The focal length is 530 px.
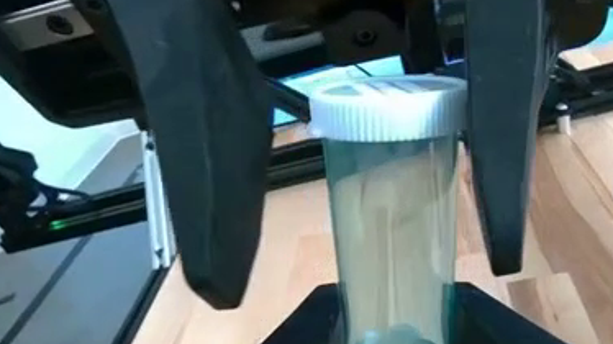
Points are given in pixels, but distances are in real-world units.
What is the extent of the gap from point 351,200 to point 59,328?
2.338 meters

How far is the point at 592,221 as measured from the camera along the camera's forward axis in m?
0.393

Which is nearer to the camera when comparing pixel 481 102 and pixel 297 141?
pixel 481 102

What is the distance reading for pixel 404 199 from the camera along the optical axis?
0.083 m

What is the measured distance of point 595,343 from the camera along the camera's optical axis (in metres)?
0.301

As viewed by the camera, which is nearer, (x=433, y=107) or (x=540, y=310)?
(x=433, y=107)

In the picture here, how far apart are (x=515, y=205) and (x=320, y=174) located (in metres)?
0.530

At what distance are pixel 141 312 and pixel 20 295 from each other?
231.7cm

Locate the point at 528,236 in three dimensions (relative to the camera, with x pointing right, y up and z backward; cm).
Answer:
(17.5, -5.1, -40.3)

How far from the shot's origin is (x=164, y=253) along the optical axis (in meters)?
0.563

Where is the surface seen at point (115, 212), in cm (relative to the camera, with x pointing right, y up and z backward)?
(-24.2, -5.3, -69.8)

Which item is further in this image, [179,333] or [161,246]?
[161,246]

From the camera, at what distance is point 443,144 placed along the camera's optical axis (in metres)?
0.080

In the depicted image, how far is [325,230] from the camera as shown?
513 millimetres

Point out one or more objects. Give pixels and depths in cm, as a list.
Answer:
- teal medicine bottle (387, 248): 8.6 cm

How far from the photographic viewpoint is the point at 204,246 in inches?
3.58

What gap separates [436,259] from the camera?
0.087 metres

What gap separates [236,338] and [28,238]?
1.403ft
